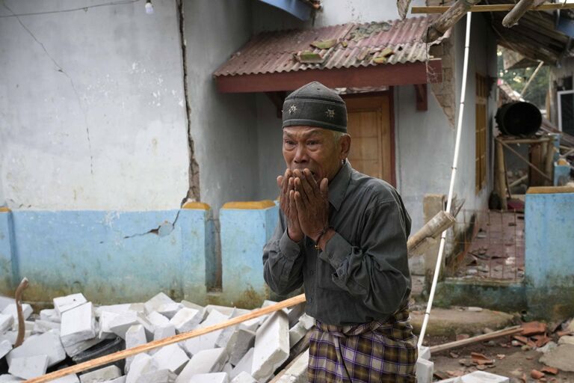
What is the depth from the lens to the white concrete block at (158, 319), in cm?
563.3
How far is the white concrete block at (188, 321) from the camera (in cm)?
546.9
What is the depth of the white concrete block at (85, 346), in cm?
515.0
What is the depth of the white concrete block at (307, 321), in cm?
455.5
